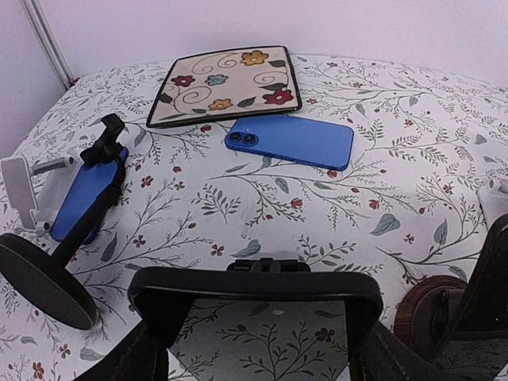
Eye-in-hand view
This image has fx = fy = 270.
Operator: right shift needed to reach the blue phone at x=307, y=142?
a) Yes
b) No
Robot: a
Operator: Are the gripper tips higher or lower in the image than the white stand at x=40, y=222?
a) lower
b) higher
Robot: a
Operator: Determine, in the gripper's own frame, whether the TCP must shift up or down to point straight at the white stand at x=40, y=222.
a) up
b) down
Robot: b
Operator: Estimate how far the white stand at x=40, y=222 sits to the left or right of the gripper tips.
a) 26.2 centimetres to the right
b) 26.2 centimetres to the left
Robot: b
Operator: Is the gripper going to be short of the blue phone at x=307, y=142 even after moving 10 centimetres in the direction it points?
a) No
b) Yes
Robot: b
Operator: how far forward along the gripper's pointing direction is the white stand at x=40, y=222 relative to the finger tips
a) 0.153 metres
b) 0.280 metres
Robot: a
